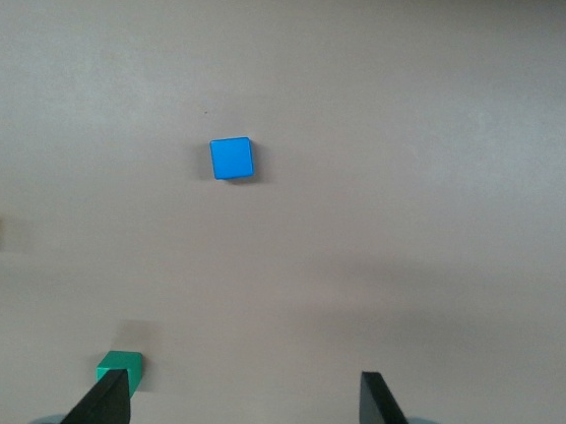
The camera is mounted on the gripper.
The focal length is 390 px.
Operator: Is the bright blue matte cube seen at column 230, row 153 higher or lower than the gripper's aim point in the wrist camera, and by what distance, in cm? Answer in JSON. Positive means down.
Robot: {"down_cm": -12.8}
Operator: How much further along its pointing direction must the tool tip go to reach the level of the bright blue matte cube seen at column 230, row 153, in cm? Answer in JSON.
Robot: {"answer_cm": 35.4}
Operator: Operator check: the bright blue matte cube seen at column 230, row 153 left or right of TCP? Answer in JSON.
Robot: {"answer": "left"}
